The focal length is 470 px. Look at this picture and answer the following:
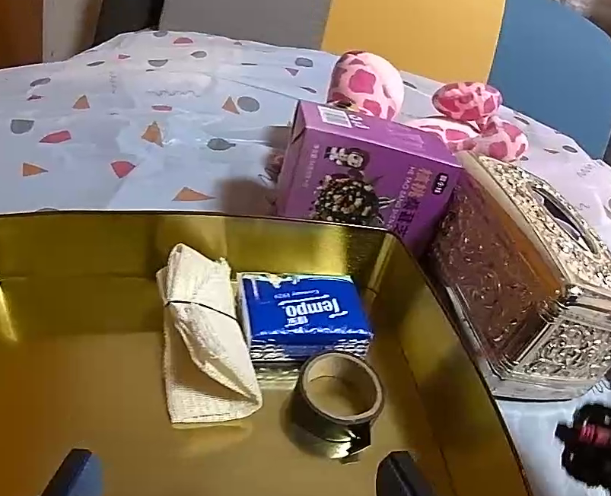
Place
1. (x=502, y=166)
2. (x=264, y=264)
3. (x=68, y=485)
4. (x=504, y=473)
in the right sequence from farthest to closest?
(x=502, y=166) > (x=264, y=264) > (x=504, y=473) > (x=68, y=485)

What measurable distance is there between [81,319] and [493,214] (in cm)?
27.1

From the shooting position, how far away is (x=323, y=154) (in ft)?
1.015

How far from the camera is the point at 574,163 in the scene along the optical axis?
716 mm

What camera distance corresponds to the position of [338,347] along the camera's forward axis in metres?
0.262

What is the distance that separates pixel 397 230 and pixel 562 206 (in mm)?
139

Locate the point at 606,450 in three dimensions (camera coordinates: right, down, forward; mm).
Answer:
(150, 87, 177)

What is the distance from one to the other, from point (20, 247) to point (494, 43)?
1041mm

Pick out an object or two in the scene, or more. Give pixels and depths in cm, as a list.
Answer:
- silver tissue box (531, 294): 25.4 cm
- confetti-print cloth (90, 135): 44.8 cm
- blue tissue pack (303, 316): 26.0 cm
- pink spotted plush (364, 81): 40.6 cm
- purple box (364, 163): 31.5 cm
- folded white cloth (202, 348): 21.0 cm

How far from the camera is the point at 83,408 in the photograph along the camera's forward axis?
8.17 inches

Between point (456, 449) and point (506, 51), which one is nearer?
point (456, 449)

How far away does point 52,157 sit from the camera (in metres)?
0.405

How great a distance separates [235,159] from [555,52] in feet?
2.998

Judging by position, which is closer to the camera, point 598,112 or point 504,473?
point 504,473

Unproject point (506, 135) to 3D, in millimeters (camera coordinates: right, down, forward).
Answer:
(173, -102, 369)

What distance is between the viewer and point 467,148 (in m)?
0.385

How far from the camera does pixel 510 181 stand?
31.9 cm

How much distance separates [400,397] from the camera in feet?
0.867
